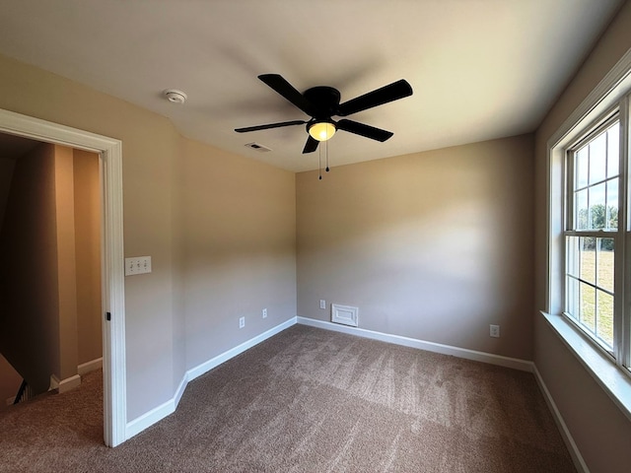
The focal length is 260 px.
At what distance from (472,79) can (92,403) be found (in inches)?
152

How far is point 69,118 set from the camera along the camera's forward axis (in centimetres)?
157

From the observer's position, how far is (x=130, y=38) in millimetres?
1251

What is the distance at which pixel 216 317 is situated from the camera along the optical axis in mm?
2848

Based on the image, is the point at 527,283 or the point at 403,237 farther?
the point at 403,237

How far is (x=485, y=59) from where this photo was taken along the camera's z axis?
1.44 metres

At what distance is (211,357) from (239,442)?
1189 millimetres

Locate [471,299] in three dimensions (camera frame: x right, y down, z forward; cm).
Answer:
(175, 70, 286)

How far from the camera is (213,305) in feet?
9.25

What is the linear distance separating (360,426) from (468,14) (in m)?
2.56

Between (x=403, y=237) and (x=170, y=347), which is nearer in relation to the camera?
(x=170, y=347)

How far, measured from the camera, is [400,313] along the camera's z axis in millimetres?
3291

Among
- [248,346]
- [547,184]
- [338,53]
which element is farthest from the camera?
[248,346]

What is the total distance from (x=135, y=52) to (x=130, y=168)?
31.0 inches

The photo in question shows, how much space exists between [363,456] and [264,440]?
67cm

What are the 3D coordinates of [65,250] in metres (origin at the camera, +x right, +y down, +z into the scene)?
(-2.40, 0.14, 2.46)

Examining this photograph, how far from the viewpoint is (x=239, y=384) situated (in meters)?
2.45

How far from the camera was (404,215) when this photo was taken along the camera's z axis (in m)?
3.22

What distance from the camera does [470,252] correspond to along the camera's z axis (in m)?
2.86

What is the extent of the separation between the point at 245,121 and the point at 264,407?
2.42m

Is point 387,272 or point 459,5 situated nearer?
point 459,5

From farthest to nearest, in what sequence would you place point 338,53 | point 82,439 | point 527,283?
1. point 527,283
2. point 82,439
3. point 338,53

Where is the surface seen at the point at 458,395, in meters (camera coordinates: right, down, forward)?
(1.26, 1.40, 2.25)
